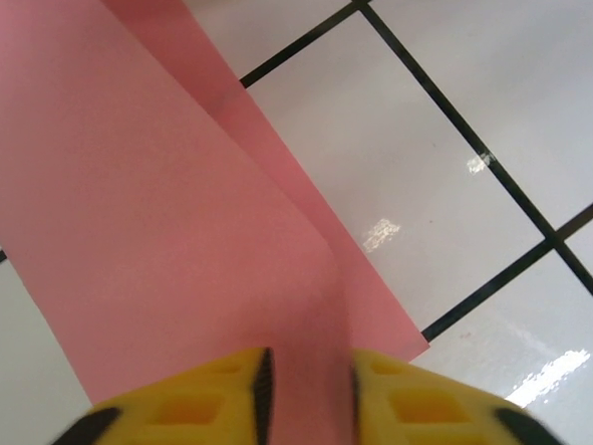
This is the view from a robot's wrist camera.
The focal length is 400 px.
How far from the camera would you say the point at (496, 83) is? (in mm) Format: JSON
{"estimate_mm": 128}
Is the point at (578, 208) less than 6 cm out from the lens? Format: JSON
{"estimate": false}
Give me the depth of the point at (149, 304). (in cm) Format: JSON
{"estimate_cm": 12}
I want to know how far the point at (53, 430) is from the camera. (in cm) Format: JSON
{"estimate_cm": 12}
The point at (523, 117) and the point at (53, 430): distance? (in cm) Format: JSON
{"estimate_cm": 18}
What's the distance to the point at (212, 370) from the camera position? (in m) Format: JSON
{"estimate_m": 0.08}
